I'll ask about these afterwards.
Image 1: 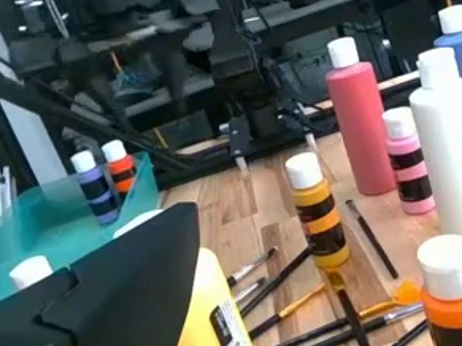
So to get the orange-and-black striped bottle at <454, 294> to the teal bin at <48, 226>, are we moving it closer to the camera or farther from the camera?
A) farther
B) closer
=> A) farther
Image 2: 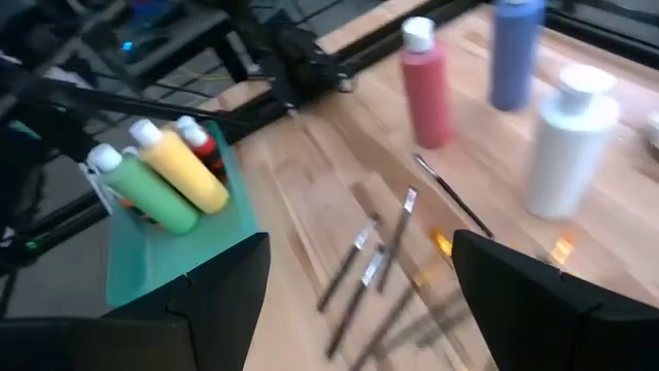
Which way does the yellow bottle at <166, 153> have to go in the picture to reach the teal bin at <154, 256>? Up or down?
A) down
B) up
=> A) down
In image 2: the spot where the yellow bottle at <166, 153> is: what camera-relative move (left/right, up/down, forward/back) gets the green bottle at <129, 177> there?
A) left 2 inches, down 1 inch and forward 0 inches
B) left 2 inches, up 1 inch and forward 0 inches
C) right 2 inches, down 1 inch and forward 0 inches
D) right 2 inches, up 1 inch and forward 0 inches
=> D) right 2 inches, up 1 inch and forward 0 inches
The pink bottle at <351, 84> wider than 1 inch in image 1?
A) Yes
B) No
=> A) Yes
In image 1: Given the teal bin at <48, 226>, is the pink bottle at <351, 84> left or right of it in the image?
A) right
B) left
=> A) right
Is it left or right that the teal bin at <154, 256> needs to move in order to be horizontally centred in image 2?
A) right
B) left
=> A) right
